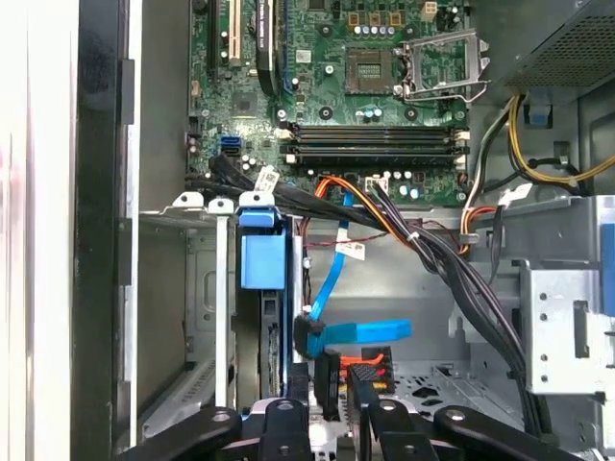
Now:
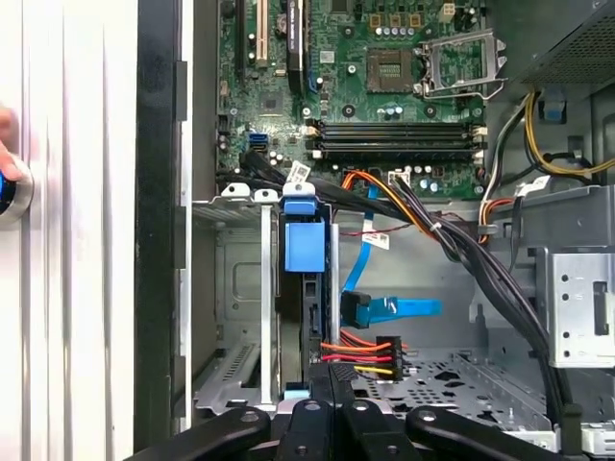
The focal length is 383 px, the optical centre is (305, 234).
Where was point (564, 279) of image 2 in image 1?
[542, 297]
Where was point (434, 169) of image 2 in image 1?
[415, 175]
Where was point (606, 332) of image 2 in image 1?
[587, 355]
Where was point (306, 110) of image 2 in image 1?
[281, 113]
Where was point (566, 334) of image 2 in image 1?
[544, 357]
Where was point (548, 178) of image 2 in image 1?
[530, 186]
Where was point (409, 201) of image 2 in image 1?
[386, 209]
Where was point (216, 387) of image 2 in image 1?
[173, 409]
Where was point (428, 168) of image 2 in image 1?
[407, 174]
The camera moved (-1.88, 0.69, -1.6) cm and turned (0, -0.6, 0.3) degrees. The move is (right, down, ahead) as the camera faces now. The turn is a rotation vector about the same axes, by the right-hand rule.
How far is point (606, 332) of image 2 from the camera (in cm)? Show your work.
Match in image 1: (587, 355)
Lens distortion: small
Corrected for the turn = (587, 355) rotated by (0, 0.6, -0.3) degrees = (594, 354)
Disparity in y = 354 - 332 = 22 px
Pixels from centre = 354 - 234 = 120 px
Depth = (focal length * move down - pixels from centre * move ahead) / disparity = (383 * 0.69 - 120 * (-1.6)) / 22 = (264.27 - (-192)) / 22 = 456.27 / 22 = 20.7 cm
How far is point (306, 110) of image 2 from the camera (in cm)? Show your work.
Match in image 1: (281, 113)
Lens distortion: small
Corrected for the turn = (281, 113) rotated by (0, 0.6, -0.3) degrees = (284, 113)
Disparity in x = 284 - 306 = -22 px
Pixels from centre = 284 - 305 = -21 px
Depth = (focal length * move right - pixels from centre * move ahead) / disparity = (383 * (-1.88) - (-21) * (-1.6)) / (-22) = (-720.04 - 33.6) / (-22) = -753.64 / (-22) = 34.3 cm
